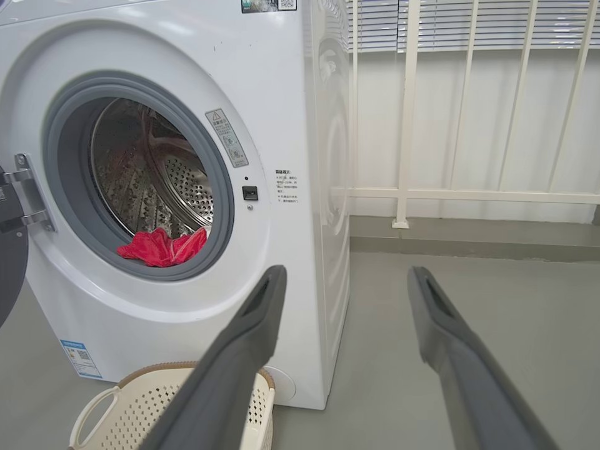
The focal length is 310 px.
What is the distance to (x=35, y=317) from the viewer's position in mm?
1066

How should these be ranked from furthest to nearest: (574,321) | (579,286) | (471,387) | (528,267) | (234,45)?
(528,267) > (579,286) > (574,321) > (234,45) > (471,387)

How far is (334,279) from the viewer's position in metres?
0.653

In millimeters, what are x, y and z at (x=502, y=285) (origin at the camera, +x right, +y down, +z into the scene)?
(714, 213, 988)

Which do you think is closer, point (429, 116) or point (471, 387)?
point (471, 387)

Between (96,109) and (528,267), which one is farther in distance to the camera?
(528,267)

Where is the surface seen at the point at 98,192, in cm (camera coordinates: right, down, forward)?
(-39.5, -6.3, 65.0)

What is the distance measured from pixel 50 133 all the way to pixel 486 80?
4.659 feet

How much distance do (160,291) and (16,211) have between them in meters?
0.264

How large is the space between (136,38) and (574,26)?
1362mm

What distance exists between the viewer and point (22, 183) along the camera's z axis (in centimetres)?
56.5

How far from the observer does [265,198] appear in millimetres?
474

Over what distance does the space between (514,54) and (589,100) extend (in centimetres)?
35.2

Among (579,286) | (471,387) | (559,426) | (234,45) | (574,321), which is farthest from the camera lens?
(579,286)

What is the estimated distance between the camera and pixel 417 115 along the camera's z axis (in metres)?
1.341

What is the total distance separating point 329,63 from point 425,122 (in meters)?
1.006

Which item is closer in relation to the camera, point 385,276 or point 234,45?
point 234,45

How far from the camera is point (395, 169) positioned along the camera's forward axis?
1.427 m

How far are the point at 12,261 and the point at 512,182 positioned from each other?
5.310ft

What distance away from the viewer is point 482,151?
1.298 meters

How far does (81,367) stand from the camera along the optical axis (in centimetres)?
73.2

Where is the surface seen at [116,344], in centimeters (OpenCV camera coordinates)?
(-38.5, 25.1, 66.4)

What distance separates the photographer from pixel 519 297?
3.008 feet
